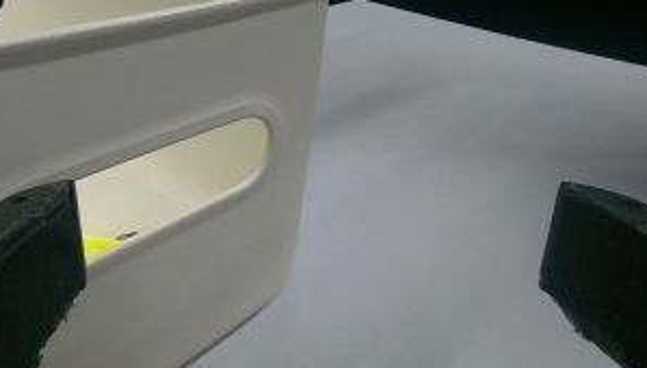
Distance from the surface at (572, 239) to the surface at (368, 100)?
0.368 meters

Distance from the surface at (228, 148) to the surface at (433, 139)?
0.196 meters

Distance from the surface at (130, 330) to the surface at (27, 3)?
0.253 meters

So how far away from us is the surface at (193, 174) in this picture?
0.272 meters

